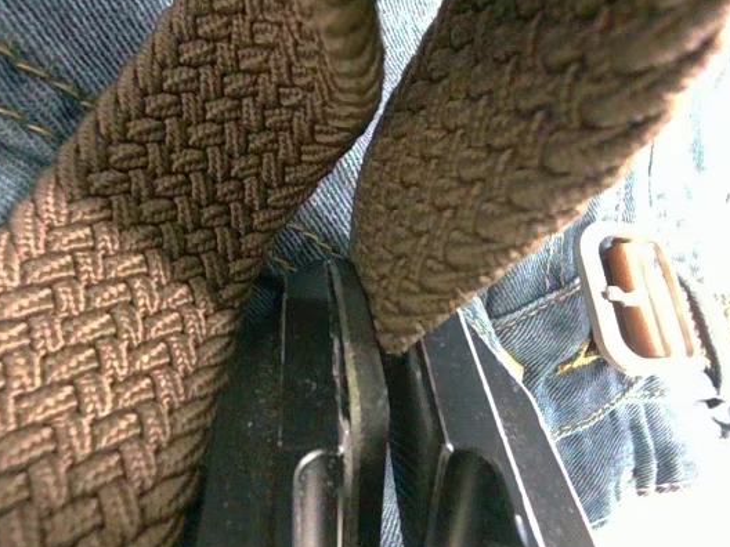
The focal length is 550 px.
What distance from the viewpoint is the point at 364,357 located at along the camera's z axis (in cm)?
6.6

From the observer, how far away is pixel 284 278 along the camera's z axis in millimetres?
77

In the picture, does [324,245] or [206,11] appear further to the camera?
[324,245]

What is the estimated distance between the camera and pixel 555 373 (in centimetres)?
12.5

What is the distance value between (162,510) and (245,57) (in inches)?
2.10

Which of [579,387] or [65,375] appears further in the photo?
[579,387]

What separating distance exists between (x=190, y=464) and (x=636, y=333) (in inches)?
4.07

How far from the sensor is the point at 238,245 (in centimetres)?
7.1

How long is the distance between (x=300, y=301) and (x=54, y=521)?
0.120 ft

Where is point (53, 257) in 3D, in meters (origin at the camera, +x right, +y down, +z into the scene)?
(-0.037, -0.002, 0.062)

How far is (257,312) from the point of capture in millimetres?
77

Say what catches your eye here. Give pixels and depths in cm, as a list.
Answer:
- buckle [636, 314]: 12.8 cm

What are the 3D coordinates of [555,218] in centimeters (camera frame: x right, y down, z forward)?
(1.8, -0.5, 5.2)

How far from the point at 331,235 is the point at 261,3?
0.045 m

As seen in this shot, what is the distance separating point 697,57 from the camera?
0.147 ft

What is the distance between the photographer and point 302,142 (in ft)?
0.223

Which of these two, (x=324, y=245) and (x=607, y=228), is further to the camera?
(x=607, y=228)

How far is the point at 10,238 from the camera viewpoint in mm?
62
